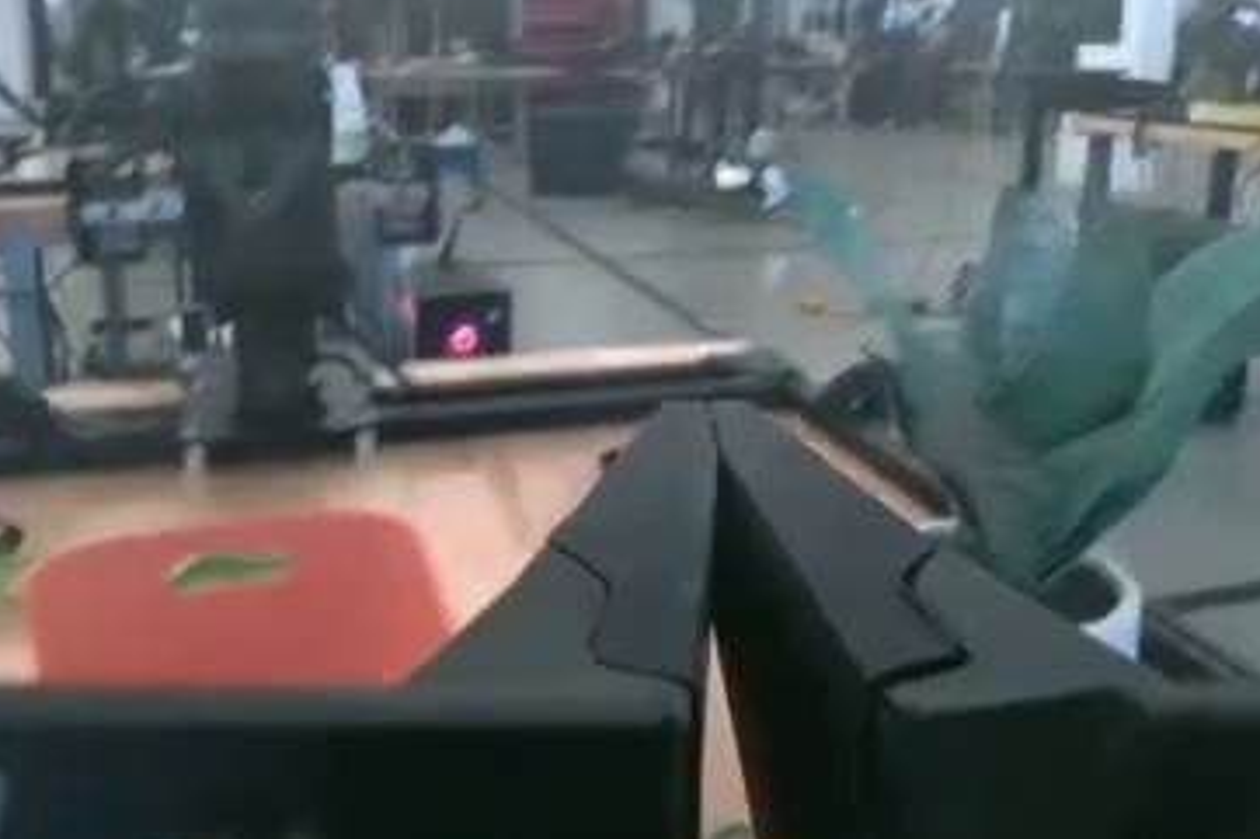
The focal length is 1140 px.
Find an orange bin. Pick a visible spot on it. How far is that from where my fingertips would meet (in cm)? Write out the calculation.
Where the fingertips would meet: at (712, 479), depth: about 10.9 cm
Orange bin: at (269, 600), depth: about 45.6 cm
Forward = object depth - fingertip depth = 45.6 - 10.9 = 34.7 cm
Right of the fingertips: about -14.4 cm
Down from the fingertips: about 10.8 cm
Distance = sqrt(forward^2 + right^2 + down^2) = sqrt(34.7^2 + (-14.4)^2 + 10.8^2) = 39.1 cm
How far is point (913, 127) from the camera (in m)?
4.38
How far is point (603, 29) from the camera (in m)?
4.64
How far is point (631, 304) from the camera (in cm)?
358.4
